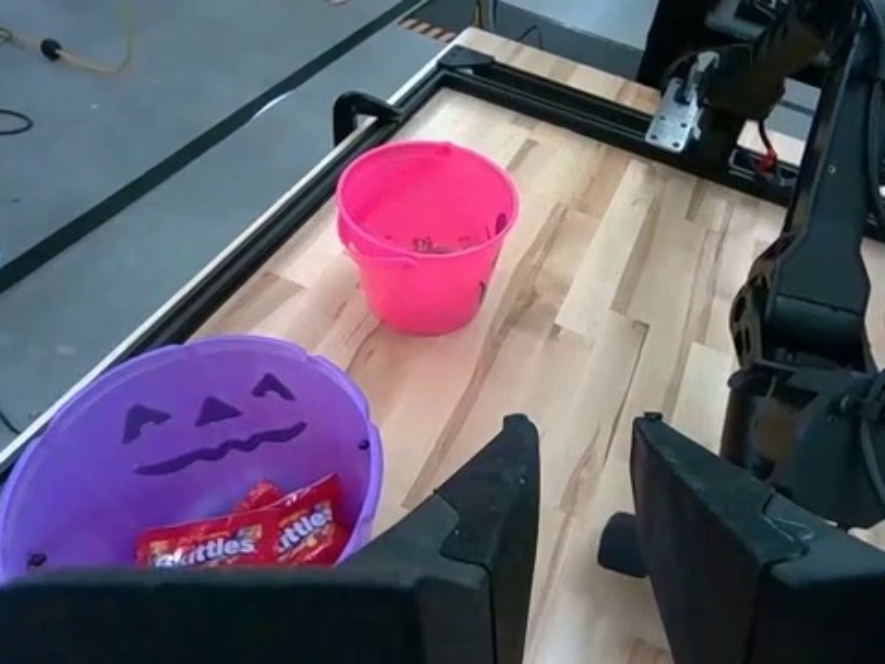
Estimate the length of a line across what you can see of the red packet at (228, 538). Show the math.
Real size ~ 8.1 cm
Opposite edges: (140, 546), (277, 535)
Size in pixels = sqrt((277 - 140)**2 + (546 - 535)**2) = 137 px
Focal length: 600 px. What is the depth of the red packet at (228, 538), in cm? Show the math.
Depth = focal length * real size / size in pixels = 600 * 8.1 / 137 = 35.5 cm
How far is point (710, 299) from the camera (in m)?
0.630
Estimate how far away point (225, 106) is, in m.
2.102
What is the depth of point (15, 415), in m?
1.291
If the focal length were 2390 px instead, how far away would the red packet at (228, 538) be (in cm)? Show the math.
Depth = focal length * real size / size in pixels = 2390 * 8.1 / 137 = 141.3 cm
